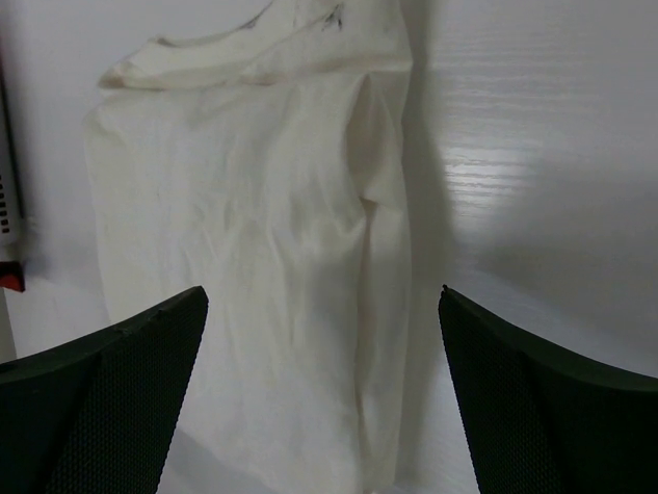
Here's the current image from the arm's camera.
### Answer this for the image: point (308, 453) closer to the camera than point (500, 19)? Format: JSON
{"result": false}

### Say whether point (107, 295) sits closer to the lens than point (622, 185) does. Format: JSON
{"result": false}

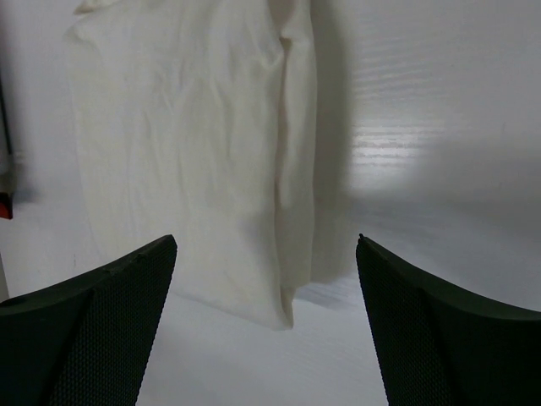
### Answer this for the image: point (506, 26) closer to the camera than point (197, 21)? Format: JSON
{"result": true}

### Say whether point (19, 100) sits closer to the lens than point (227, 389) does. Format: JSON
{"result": false}

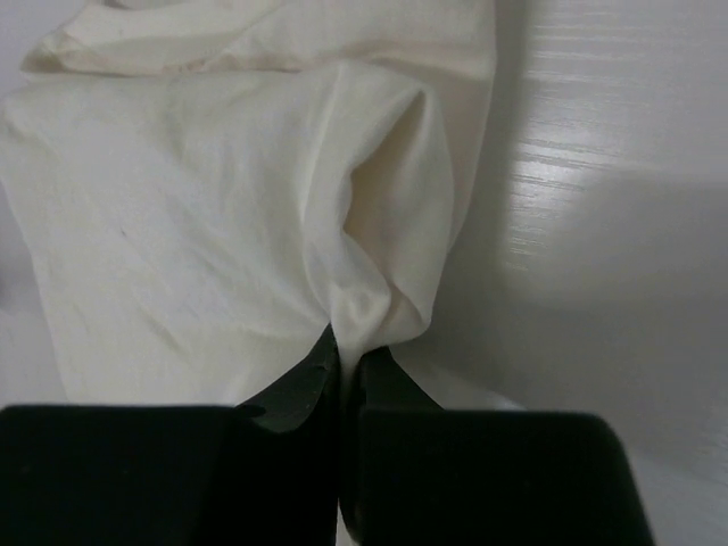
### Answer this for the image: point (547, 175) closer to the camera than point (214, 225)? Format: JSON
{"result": true}

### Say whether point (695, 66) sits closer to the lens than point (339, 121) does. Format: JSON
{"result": true}

